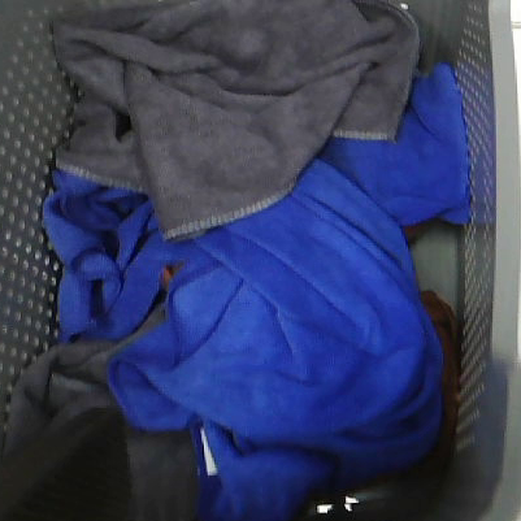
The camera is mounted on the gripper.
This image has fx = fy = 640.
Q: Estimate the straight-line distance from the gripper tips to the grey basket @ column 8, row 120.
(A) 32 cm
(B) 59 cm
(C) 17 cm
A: A
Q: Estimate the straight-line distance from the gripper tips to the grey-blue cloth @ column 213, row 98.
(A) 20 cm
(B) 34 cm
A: B
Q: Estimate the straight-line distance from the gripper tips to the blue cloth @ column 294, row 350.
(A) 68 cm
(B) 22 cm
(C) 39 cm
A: B
